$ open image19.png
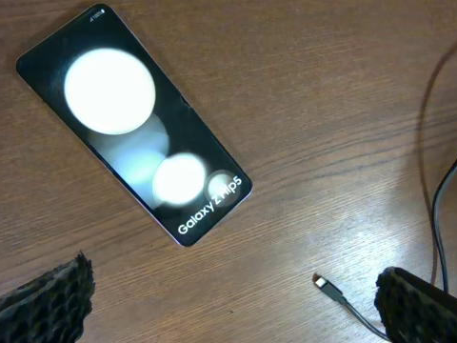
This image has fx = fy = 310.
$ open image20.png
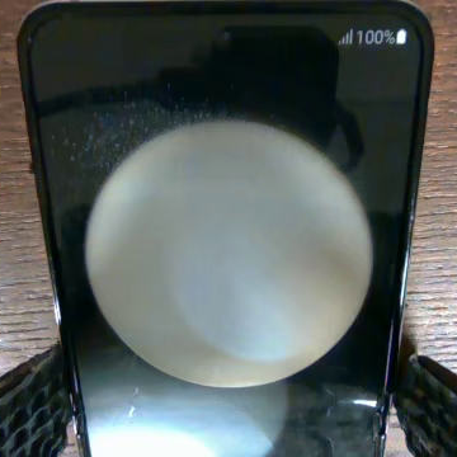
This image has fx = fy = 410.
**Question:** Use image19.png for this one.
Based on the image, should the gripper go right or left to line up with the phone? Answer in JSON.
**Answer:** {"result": "left"}

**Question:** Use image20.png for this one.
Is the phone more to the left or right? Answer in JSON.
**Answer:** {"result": "left"}

